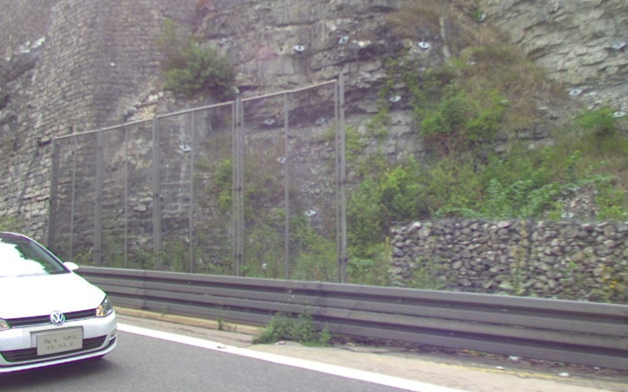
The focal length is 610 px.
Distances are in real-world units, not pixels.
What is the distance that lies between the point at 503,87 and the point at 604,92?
8.54 ft

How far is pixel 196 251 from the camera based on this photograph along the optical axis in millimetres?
11872

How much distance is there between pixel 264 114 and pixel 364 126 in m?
2.90

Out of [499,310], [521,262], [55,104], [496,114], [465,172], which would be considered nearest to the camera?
[499,310]

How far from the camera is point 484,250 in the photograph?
823cm

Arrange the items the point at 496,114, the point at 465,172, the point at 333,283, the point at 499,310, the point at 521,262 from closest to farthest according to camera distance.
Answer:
the point at 499,310 → the point at 521,262 → the point at 333,283 → the point at 465,172 → the point at 496,114

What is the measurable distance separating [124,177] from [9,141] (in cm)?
637

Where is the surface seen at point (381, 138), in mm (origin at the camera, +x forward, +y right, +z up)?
(15931, 1765, 1433)

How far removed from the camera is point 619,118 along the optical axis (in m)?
15.0

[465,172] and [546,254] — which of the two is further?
[465,172]

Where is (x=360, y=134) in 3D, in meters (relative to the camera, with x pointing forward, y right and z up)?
(16.01, 1.21, 1.56)

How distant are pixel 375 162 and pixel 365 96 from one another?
6.64 ft

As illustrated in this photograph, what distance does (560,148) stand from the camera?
1413 centimetres

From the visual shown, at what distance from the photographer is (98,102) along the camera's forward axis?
1681 centimetres

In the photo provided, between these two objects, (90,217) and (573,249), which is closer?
(573,249)

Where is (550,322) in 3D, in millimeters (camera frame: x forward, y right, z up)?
(6362, 2475, -1291)

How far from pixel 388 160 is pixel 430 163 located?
3.46ft

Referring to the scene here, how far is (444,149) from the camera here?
1549cm

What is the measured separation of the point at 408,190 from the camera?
13.9m

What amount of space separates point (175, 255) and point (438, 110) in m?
7.42

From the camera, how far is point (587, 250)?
7.54 meters

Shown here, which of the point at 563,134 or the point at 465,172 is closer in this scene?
the point at 465,172

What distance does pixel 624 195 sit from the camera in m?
12.4
